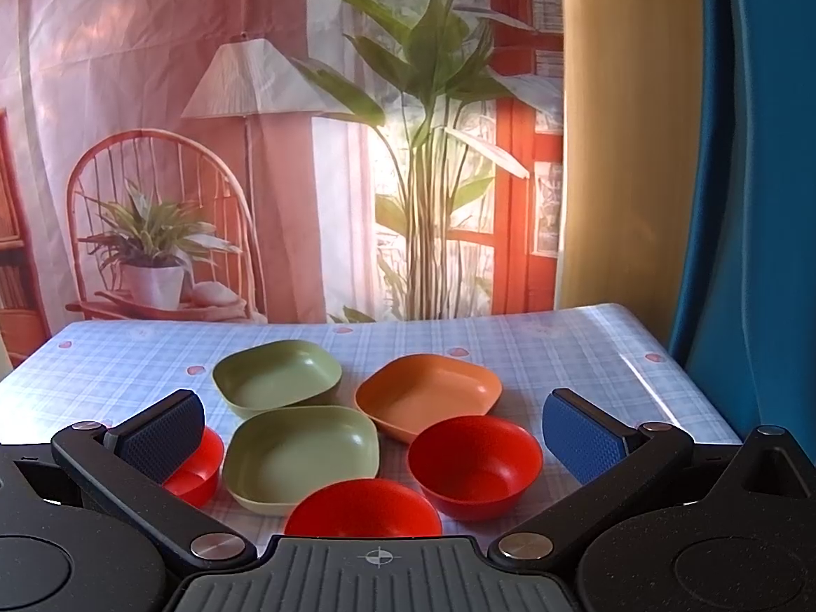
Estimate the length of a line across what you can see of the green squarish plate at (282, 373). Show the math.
Real size ≈ 15.2 cm
Edge pixels: (217, 388), (339, 365)
Size in the image = √((339 - 217)² + (388 - 365)²) = 124 px
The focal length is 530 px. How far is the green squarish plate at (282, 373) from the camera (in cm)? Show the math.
Distance = focal length · real size / size in the image = 530 · 15.2 / 124 = 65.0 cm
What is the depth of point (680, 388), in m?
0.556
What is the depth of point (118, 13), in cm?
76.8
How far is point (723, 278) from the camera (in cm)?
53.6
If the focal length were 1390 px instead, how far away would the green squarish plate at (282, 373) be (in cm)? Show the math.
Distance = focal length · real size / size in the image = 1390 · 15.2 / 124 = 170.4 cm
